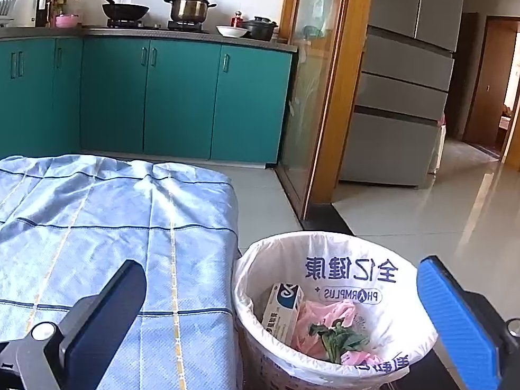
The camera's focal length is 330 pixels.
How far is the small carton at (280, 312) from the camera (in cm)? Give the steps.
Actual size ≈ 4.9 cm
Opposite edges: (265, 308), (298, 317)
Size in pixels = sqrt((298 - 265)^2 + (317 - 308)^2) = 34 px
Distance from the camera = focal length * actual size / size in pixels = 330 * 4.9 / 34 = 47.6 cm
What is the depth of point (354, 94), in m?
1.568
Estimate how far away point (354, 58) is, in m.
1.461
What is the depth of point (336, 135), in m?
1.548
